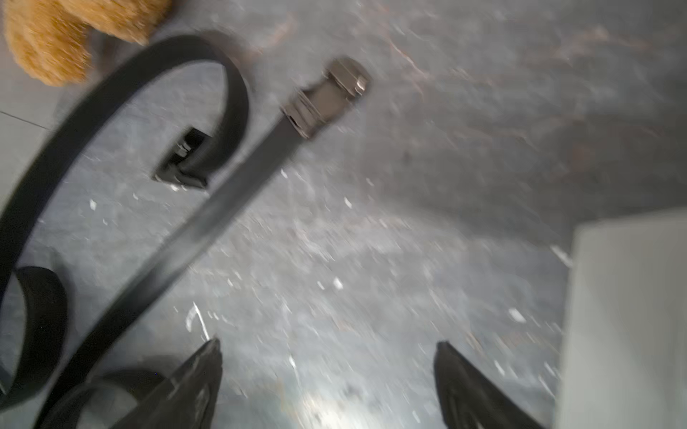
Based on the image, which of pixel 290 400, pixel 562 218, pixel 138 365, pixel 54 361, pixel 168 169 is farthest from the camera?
pixel 54 361

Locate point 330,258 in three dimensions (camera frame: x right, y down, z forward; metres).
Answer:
(-0.004, 0.037, 0.220)

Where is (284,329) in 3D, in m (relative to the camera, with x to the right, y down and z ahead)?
(-0.046, 0.098, 0.221)

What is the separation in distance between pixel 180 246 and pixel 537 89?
1.192 feet

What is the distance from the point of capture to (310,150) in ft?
0.786

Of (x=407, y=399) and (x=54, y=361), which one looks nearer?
(x=407, y=399)

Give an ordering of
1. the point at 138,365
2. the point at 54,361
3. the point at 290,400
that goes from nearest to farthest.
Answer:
the point at 290,400, the point at 138,365, the point at 54,361

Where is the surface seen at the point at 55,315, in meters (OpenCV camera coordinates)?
(-0.324, 0.109, 0.279)

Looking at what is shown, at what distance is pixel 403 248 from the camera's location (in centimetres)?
20.6

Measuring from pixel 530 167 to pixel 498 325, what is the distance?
0.118m

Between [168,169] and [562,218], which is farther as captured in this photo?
[168,169]

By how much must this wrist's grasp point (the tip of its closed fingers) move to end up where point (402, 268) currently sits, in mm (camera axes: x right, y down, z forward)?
(57, -8, 109)

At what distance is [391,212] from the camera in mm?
212

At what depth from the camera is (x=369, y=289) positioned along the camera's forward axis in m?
0.208

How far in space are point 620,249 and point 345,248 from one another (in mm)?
200

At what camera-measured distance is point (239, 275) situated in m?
0.239

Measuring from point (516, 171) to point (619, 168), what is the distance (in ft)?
0.217

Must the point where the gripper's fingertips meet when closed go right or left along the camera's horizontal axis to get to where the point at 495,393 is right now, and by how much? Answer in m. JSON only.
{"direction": "right", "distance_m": 0.044}

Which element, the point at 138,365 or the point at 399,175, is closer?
the point at 399,175

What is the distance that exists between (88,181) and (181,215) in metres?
0.158

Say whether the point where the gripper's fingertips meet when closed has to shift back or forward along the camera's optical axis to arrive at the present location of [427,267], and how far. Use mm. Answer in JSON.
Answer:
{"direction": "forward", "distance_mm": 104}

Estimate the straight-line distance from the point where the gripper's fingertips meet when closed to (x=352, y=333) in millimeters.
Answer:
120

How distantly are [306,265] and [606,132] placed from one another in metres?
0.257

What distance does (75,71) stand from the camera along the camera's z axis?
0.292 metres

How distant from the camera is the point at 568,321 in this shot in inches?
6.78

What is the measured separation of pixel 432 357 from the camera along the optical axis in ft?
0.622

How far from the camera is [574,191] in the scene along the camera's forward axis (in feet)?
0.598
